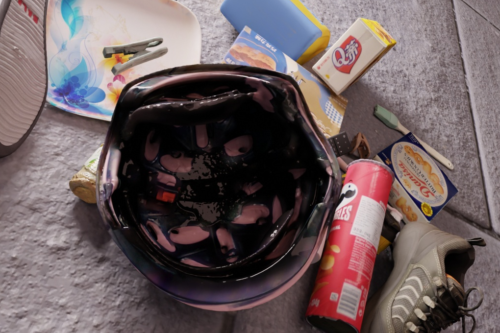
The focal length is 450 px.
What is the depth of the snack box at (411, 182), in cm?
80.3
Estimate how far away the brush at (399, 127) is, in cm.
91.3
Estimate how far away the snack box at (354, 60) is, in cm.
78.8
